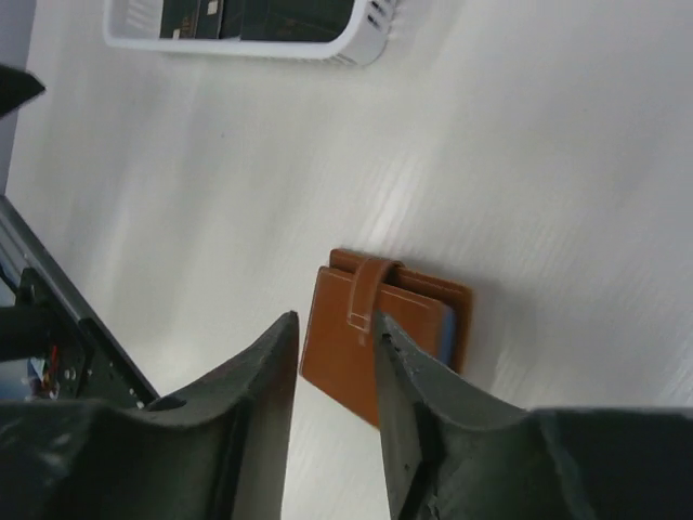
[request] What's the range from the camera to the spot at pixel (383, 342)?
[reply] 0.113 m
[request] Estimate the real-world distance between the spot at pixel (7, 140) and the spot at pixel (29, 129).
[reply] 0.097 m
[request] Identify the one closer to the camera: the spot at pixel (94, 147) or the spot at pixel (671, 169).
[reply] The spot at pixel (671, 169)
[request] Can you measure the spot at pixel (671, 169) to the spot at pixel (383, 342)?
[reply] 0.140 m
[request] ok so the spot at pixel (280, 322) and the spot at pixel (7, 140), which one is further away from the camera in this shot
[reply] The spot at pixel (7, 140)
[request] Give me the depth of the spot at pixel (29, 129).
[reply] 0.553 m
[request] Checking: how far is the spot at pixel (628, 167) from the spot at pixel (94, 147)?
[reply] 0.479 m
